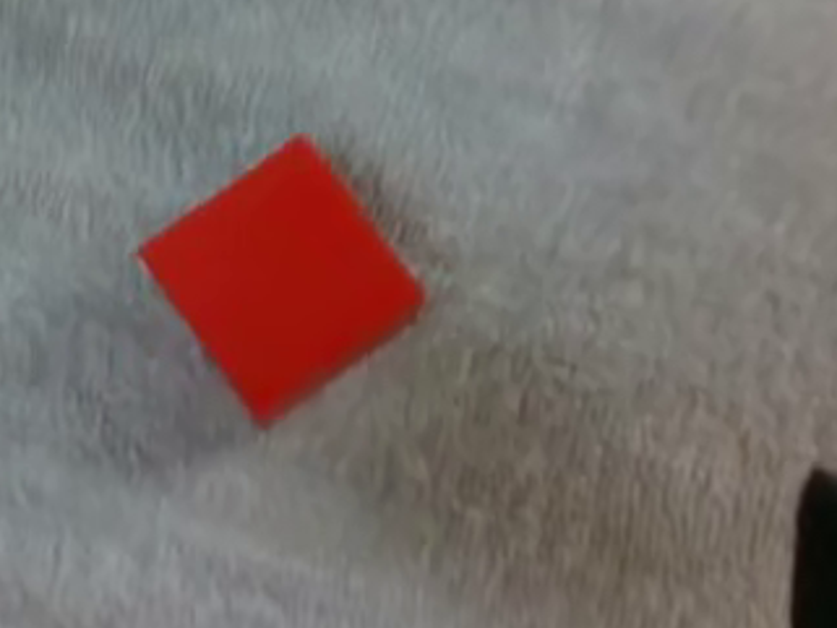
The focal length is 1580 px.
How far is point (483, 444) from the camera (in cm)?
31.1
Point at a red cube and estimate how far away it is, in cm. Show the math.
Location: (280, 272)
Edge pixels: (222, 190), (346, 364)
Size in the image = √((346 − 222)² + (364 − 190)²) = 214 px
Actual size ≈ 3.9 cm
Depth = focal length × actual size ÷ size in the image = 1580 × 3.9 ÷ 214 = 28.8 cm
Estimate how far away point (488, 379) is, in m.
0.314
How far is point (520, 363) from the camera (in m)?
0.314
